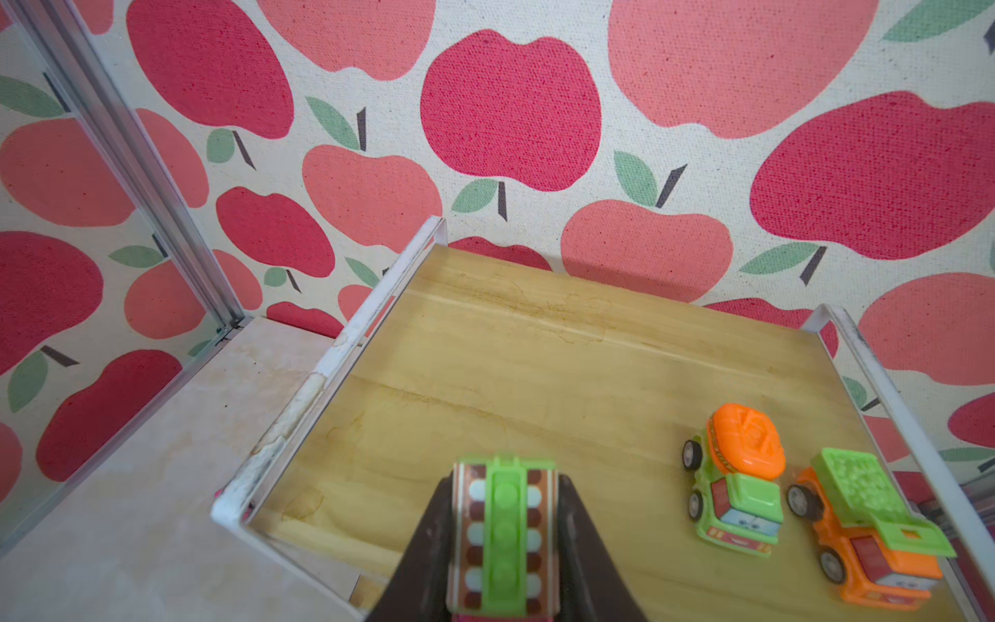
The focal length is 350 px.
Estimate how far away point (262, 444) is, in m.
0.140
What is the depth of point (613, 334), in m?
0.232
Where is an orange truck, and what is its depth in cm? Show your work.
Position in the image: (882, 545)
Edges: (823, 571), (903, 499)
Size in the image = √((903 − 823)² + (571 − 499)²) = 108 px
Real size ≈ 4.2 cm
Depth = focal length × real size / size in the image = 350 × 4.2 / 108 = 13.6 cm
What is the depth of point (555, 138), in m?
0.356
